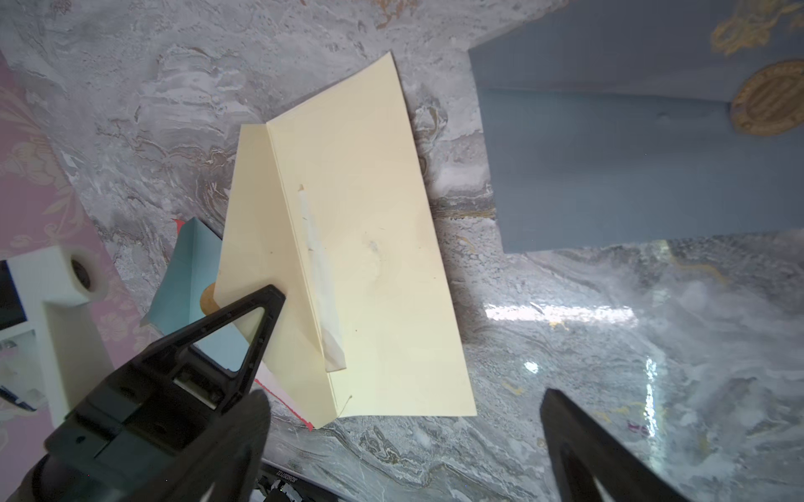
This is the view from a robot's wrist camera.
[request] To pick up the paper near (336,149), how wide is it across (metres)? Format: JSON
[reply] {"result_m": 0.153}
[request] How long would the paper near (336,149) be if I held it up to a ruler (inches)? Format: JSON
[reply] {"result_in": 9.3}
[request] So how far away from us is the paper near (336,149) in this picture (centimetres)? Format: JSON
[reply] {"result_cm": 20.5}
